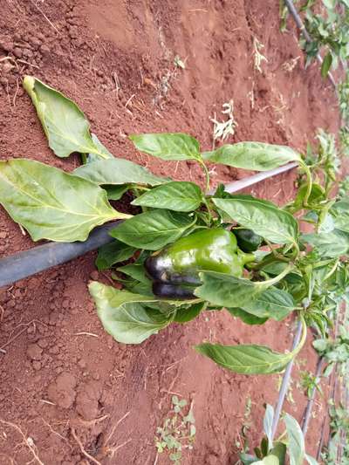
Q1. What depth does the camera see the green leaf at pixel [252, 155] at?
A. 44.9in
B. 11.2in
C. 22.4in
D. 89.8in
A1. C

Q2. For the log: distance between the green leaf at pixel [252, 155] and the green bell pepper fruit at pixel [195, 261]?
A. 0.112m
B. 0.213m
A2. A

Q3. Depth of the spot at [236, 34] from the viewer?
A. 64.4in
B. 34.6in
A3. B

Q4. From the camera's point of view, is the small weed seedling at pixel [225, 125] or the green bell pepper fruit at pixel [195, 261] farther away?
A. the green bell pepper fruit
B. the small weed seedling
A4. B

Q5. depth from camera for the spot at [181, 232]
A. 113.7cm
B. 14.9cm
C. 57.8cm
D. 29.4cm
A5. C

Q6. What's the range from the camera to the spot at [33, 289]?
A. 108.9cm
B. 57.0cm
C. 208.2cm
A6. B

